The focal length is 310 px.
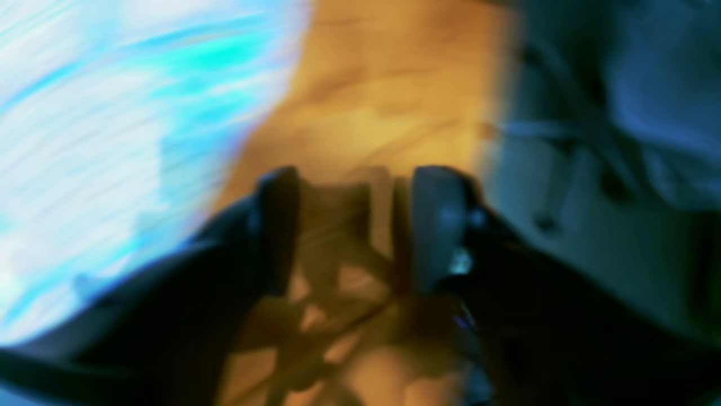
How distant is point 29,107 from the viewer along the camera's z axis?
15.0cm

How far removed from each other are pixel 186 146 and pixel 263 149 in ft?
0.136

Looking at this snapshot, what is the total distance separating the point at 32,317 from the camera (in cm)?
14.7

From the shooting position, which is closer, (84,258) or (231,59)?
(84,258)

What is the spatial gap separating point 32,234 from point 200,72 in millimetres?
118

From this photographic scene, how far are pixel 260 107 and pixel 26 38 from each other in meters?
0.117

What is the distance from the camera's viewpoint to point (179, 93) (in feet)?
0.564

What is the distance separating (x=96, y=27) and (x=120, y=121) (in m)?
0.052

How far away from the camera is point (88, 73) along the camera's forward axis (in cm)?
15.9

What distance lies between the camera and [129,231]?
161 mm

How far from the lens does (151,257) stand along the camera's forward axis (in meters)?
0.163

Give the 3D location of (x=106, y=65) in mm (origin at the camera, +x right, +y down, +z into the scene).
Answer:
(-138, -75, 161)

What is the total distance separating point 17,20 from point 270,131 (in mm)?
134

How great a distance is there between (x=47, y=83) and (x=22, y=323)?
12.0 centimetres

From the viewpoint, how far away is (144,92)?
166 millimetres

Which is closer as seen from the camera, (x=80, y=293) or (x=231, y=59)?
(x=80, y=293)

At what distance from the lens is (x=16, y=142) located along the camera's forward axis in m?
0.147

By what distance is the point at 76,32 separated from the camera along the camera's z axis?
0.158m

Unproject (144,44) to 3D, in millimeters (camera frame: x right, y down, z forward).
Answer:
(-122, -89, 168)

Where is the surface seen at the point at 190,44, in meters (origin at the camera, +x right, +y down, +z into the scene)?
(-0.101, -0.093, 0.175)
